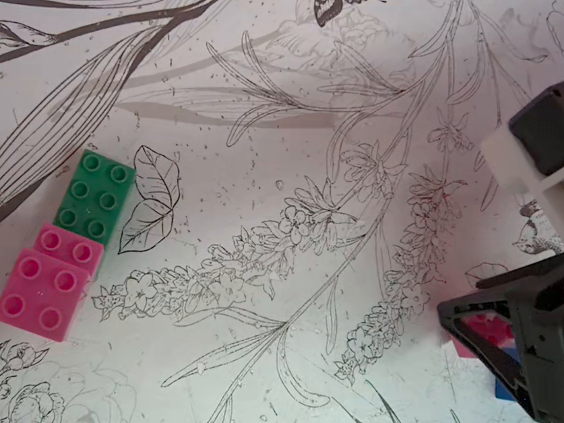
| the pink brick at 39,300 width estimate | 0.032 m |
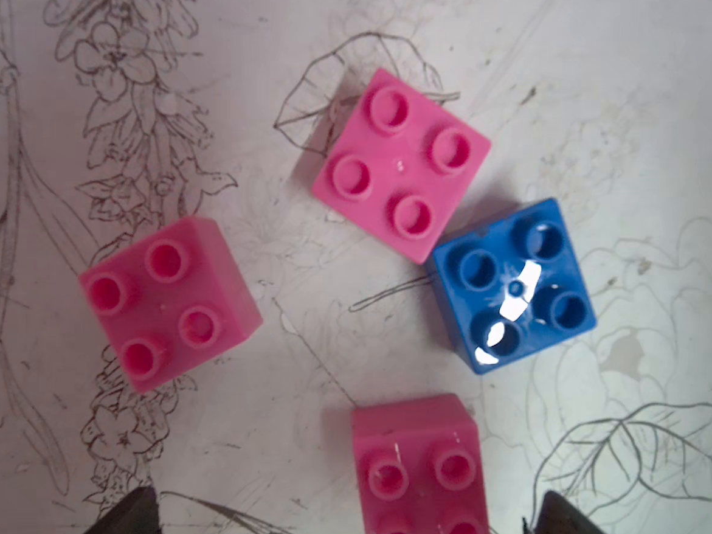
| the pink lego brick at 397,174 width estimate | 0.031 m |
